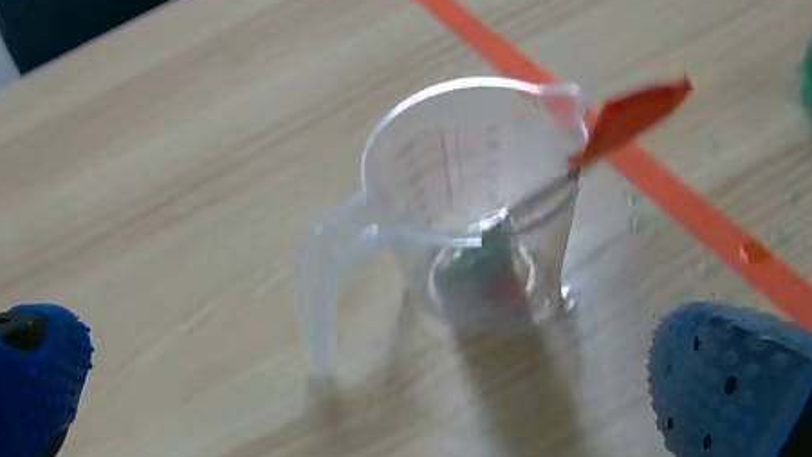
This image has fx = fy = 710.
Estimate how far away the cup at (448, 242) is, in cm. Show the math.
Real size ≈ 10.9 cm
Opposite edges: (416, 94), (467, 329)
Apparent size = √((467 − 416)² + (329 − 94)²) = 240 px
Depth = focal length × real size ÷ apparent size = 710 × 10.9 ÷ 240 = 32.2 cm
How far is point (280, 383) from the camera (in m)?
0.350
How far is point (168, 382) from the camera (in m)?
0.366
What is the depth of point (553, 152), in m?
0.310
